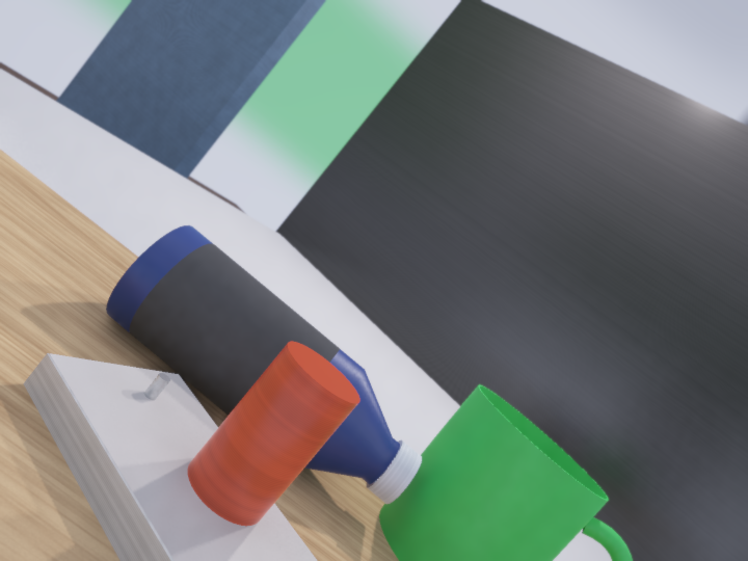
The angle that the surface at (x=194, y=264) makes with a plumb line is 47 deg.
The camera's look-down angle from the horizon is 4 deg.
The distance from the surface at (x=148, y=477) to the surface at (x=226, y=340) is 3.7 inches.
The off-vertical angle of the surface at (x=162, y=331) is 20 deg.
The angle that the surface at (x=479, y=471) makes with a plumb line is 1 deg.
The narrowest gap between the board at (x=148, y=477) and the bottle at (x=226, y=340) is 0.5 inches.
